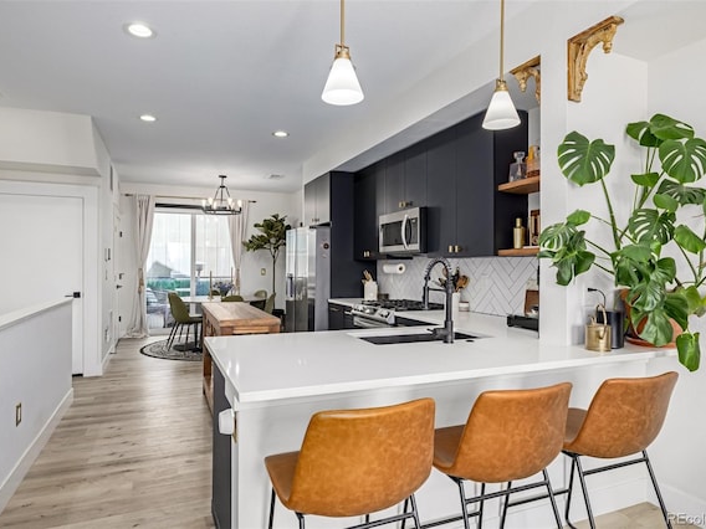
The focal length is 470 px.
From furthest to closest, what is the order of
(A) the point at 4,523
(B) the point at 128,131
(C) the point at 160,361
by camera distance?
(C) the point at 160,361
(B) the point at 128,131
(A) the point at 4,523

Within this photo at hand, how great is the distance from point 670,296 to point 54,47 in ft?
12.5

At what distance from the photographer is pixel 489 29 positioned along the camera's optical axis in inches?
108

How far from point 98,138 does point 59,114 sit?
0.46m

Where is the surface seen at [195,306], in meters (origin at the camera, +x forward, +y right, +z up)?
(7.39, -2.50, -0.66)

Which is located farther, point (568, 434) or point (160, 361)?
point (160, 361)

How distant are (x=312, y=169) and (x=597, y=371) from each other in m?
4.42

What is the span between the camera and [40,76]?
3.54 m

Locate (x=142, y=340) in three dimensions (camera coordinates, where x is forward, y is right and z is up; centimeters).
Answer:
(760, -344, -125)

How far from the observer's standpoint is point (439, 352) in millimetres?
2058

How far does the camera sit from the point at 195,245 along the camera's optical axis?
8.51m

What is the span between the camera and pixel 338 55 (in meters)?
1.75

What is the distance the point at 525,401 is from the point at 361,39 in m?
2.35

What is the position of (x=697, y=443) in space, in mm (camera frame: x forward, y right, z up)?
(2323, 1705, -888)

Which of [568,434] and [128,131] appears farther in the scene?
[128,131]

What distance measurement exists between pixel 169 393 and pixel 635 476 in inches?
155

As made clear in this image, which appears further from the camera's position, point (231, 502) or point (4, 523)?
point (4, 523)

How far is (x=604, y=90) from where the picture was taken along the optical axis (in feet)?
7.80

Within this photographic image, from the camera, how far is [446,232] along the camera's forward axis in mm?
3615

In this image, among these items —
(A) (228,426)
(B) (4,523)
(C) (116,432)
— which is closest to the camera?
(A) (228,426)

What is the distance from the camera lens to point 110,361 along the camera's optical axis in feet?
19.5

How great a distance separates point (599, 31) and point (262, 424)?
7.40 ft

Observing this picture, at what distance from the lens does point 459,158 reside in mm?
3462
